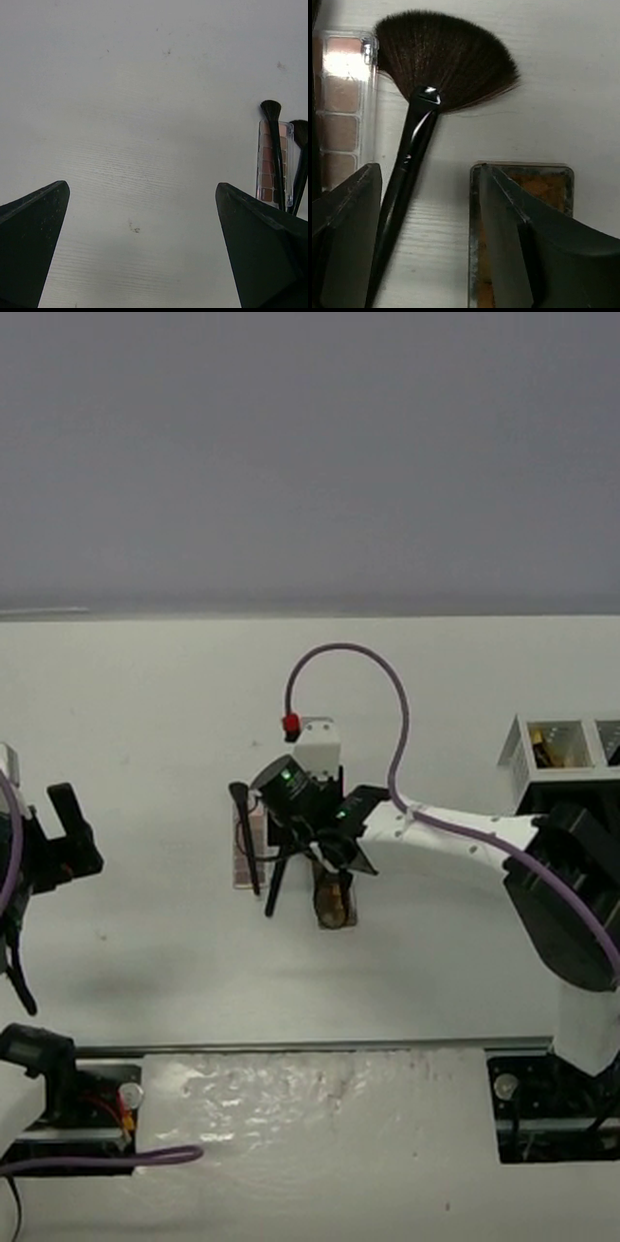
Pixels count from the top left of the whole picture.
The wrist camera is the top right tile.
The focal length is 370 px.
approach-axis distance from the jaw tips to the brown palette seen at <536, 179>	0.018 m.
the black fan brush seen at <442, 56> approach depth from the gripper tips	0.066 m.
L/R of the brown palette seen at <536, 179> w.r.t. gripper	Right.
